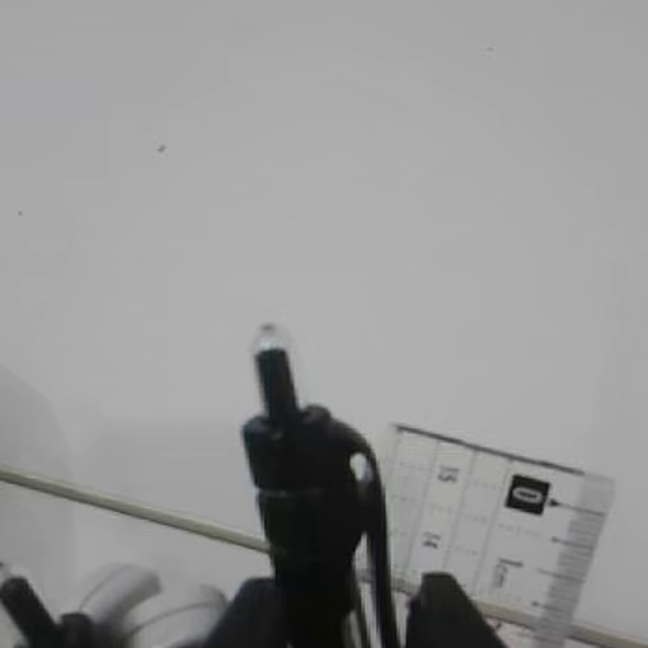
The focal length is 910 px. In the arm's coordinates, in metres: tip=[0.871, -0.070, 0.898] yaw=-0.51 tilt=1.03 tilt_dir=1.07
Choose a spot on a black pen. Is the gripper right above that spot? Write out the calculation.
Black pen: at (298, 473)
Spot straight below the gripper: (342, 602)
Error right in the image: about -0.005 m
Error up in the image: about 0.006 m
Image right, in the arm's axes = (cos(yaw), sin(yaw)) = (cos(-0.51), sin(-0.51)) = (0.873, -0.488)
Image up, in the arm's axes = (-sin(yaw), cos(yaw)) = (0.488, 0.873)
Move = error right * image right + error up * image up = -0.005 * (0.873, -0.488) + 0.006 * (0.488, 0.873) = (-0.001, 0.008) m
Target = tip + move = (0.871, -0.070) + (-0.001, 0.008) = (0.870, -0.062) m
Distance to move = sqrt((-0.001)^2 + 0.008^2) = 0.008 m
Lined up (within 0.02 m)? 0.008 < 0.02, so yes
